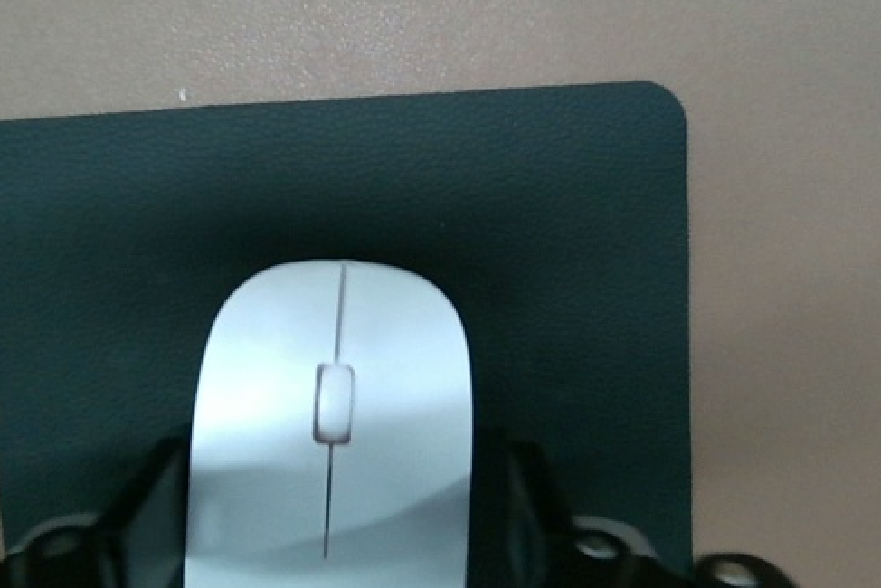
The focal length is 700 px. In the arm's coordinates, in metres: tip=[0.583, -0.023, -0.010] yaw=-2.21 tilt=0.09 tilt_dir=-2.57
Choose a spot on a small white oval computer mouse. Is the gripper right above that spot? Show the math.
Small white oval computer mouse: at (330, 451)
Going straight down, the gripper lands at: (348, 470)
Gap right in the picture ≈ -0.004 m
Gap up in the picture ≈ 0.016 m
Picture right, in the arm's axes = (cos(yaw), sin(yaw)) = (cos(-2.21), sin(-2.21)) = (-0.597, -0.803)
Picture up, in the arm's axes = (-sin(yaw), cos(yaw)) = (0.803, -0.597)
Move = gap right × picture right + gap up × picture up = -0.004 × (-0.597, -0.803) + 0.016 × (0.803, -0.597) = (0.015, -0.006) m
Goal = tip + move = (0.583, -0.023) + (0.015, -0.006) = (0.598, -0.029) m
Distance to move = √(0.015² + (-0.006)²) = 0.016 m
Lined up (within 0.02 m)? 0.016 < 0.02, so yes
